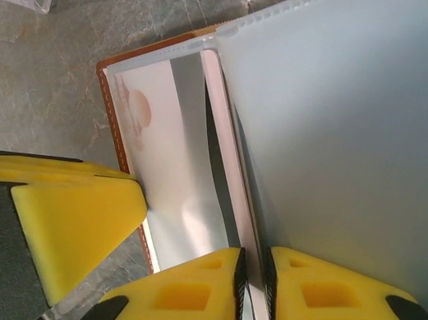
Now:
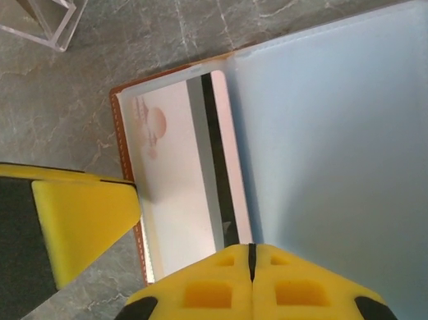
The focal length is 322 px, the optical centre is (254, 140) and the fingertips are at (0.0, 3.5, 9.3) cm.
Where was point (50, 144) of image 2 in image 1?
[47, 120]
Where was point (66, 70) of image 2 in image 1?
[53, 37]
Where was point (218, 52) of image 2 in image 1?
[228, 7]
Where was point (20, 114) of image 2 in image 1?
[16, 87]
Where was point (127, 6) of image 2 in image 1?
out of view
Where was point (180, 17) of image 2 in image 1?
out of view
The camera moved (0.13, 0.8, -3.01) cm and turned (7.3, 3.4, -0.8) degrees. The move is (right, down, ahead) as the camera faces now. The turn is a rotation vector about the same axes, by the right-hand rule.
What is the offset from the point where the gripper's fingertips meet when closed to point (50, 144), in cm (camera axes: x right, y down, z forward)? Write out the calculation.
Match in image 1: (47, 120)
Lens distortion: small
With the camera's turn undone = (47, 120) rotated by (-7.3, -3.4, 0.8) degrees = (19, 158)
Disparity in x = 19 - 50 = -31 px
Pixels from centre = 19 - 254 = -235 px
Depth = (focal length * move right - pixels from centre * move ahead) / disparity = (322 * 0.13 - (-235) * (-3.01)) / (-31) = (41.86 - 707.35) / (-31) = -665.49 / (-31) = 21.5 cm
Right of the camera: about -13.8 cm
Down from the camera: about 0.3 cm
From the fingertips = (right, down, depth) - fingertips = (-13.8, 0.3, 21.5) - (0.0, 3.5, 9.3) = (-13.8, -3.2, 12.2) cm
Between the fingers? no
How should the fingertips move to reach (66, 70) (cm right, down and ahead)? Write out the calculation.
Match in image 1: (53, 37)
Lens distortion: small
With the camera's turn undone = (53, 37) rotated by (-7.3, -3.4, 0.8) degrees = (34, 75)
Disparity in x = 34 - 66 = -32 px
Pixels from centre = 34 - 254 = -220 px
Depth = (focal length * move right - pixels from centre * move ahead) / disparity = (322 * 0.13 - (-220) * (-3.01)) / (-32) = (41.86 - 662.2) / (-32) = -620.34 / (-32) = 19.4 cm
Right of the camera = (x - centre x) * depth / focal length = (66 - 254) * 19.4 / 322 = -11.3 cm
Down from the camera = (y - centre y) * depth / focal length = (70 - 140) * 19.4 / 322 = -4.2 cm
From the fingertips = (right, down, depth) - fingertips = (-11.3, -4.2, 19.4) - (0.0, 3.5, 9.3) = (-11.3, -7.7, 10.1) cm
Between the fingers? no
